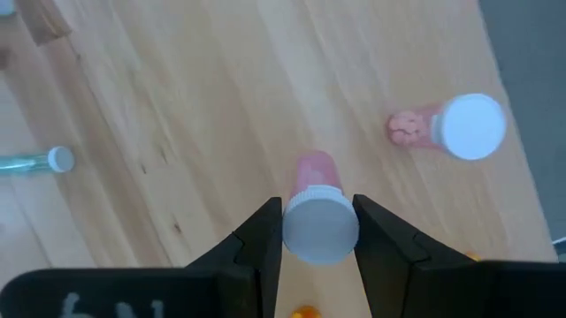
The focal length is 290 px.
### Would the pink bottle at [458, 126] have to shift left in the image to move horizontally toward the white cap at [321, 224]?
yes

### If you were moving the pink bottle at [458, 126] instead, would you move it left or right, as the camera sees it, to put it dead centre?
left

